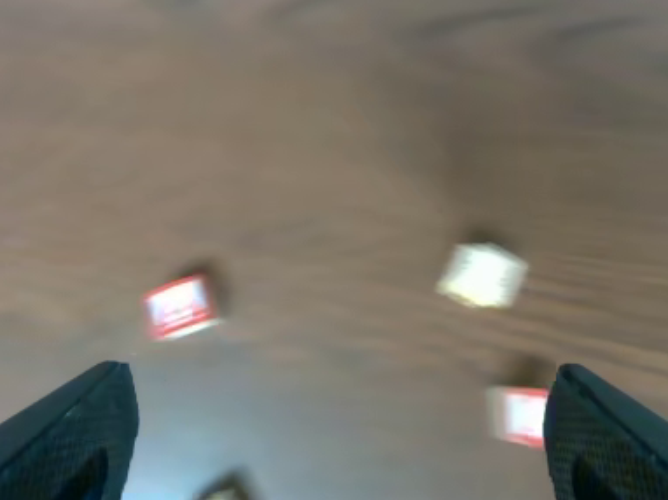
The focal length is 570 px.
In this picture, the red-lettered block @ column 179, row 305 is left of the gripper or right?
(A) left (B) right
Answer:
(A)
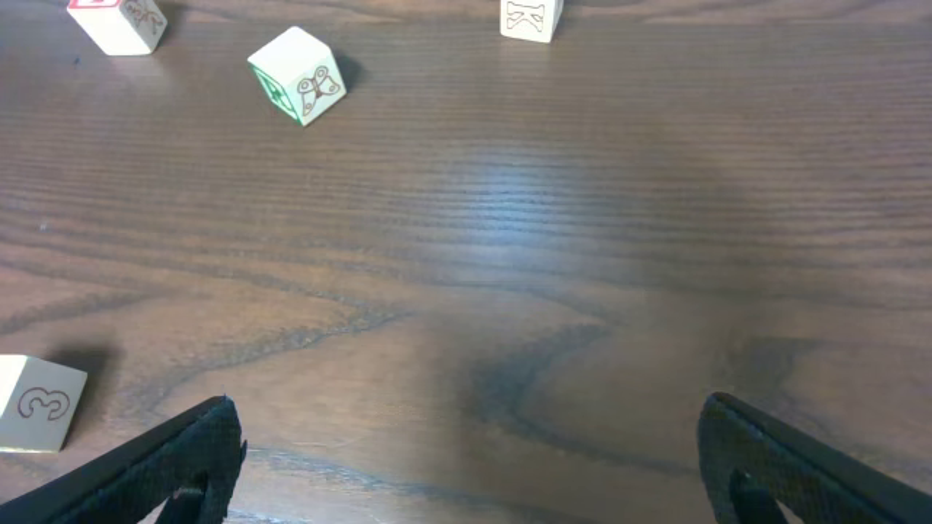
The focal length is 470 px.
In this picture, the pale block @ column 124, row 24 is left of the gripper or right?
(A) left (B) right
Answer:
(A)
